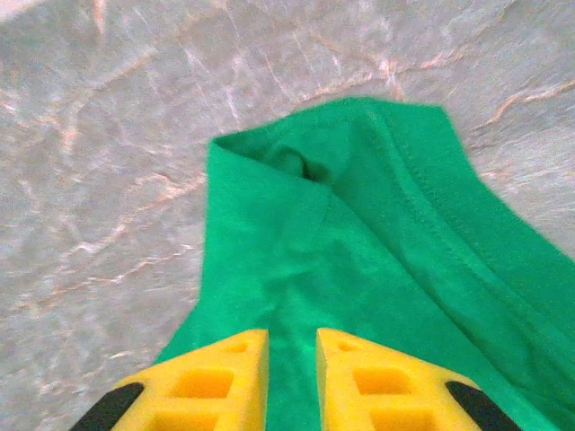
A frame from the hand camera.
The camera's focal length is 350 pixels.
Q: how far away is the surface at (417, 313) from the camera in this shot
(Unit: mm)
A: About 131 millimeters
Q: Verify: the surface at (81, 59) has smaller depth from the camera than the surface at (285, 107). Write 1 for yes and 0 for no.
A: 0
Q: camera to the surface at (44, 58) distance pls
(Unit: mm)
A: About 195 millimeters
